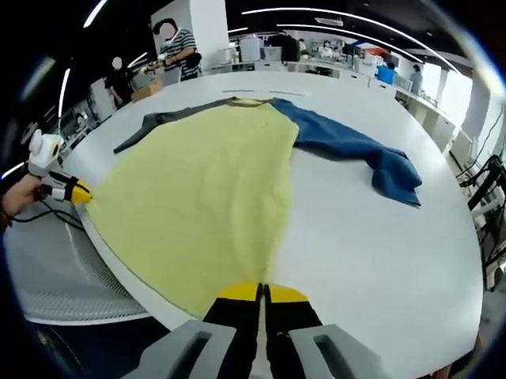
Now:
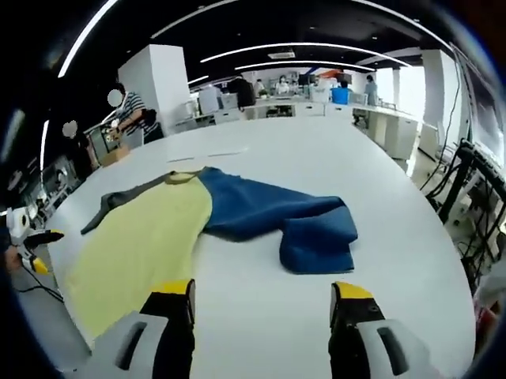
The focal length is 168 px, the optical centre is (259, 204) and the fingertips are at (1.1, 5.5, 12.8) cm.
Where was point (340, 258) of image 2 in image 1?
[411, 195]
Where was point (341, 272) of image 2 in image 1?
[412, 205]
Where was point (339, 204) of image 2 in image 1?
[405, 157]
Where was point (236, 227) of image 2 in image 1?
[333, 147]
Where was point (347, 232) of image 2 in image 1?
[417, 177]
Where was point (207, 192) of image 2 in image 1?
[286, 116]
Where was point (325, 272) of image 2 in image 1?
[403, 201]
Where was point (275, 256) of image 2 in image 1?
[368, 178]
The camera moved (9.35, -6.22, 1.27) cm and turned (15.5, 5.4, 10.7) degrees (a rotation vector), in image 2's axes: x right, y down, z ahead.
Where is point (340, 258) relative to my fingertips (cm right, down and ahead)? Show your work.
Same point in image 1: (411, 195)
Lens distortion: too large to triangulate
Depth ≈ 15.6 cm
Right of the camera ≈ 8.6 cm
Down from the camera ≈ 5.7 cm
From the fingertips = (right, down, depth) - fingertips = (8.6, 5.7, 15.6) - (1.1, 5.5, 12.8) = (7.5, 0.2, 2.8) cm
Is that point where the fingertips would close? no
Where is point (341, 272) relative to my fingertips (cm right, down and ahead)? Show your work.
Same point in image 1: (412, 205)
Lens distortion: too large to triangulate
Depth ≈ 14.4 cm
Right of the camera ≈ 8.2 cm
Down from the camera ≈ 6.8 cm
From the fingertips = (right, down, depth) - fingertips = (8.2, 6.8, 14.4) - (1.1, 5.5, 12.8) = (7.1, 1.3, 1.6) cm
Is that point where the fingertips would close? no
